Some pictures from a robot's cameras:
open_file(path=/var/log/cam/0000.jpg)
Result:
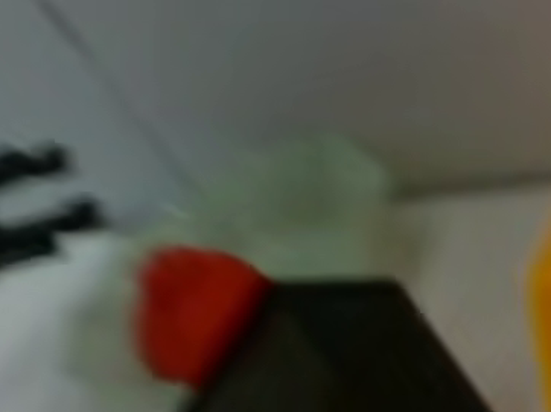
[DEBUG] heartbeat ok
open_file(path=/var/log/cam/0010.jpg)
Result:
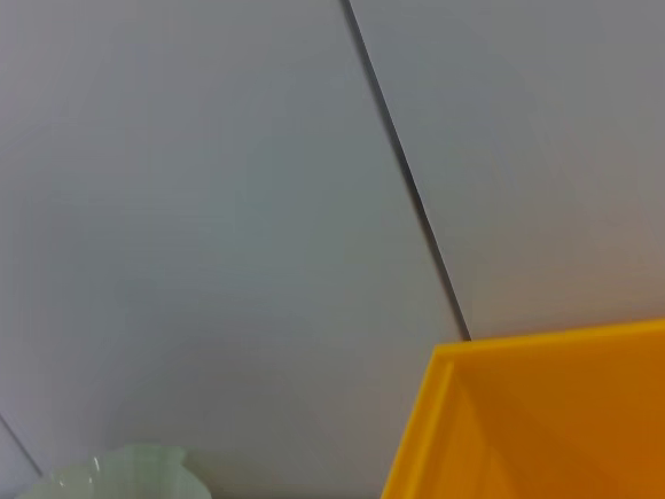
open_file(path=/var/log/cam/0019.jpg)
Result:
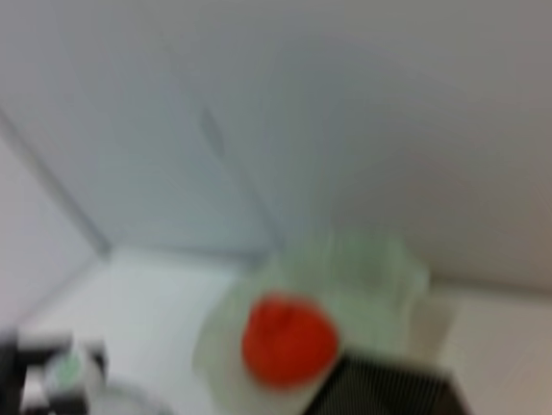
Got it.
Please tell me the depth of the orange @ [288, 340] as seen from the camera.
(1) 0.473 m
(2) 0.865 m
1

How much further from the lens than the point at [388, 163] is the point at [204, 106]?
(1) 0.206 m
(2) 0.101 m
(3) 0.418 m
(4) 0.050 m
2

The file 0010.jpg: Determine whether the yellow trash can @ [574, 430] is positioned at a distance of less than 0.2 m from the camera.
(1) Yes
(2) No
2

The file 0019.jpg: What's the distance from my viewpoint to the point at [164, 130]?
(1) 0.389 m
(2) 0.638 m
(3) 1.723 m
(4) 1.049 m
2

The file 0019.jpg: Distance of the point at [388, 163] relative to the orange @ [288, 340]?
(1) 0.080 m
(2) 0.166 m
2

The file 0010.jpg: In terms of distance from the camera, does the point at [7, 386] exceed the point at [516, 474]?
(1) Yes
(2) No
1

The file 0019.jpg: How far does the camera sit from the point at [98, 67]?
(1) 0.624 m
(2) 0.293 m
1

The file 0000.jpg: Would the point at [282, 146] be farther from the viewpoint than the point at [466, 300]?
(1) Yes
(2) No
1

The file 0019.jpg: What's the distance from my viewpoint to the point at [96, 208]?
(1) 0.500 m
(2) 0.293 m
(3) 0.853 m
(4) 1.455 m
3

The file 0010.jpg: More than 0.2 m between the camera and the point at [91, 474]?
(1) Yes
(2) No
1

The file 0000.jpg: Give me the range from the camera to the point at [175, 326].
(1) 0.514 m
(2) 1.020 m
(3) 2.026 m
1

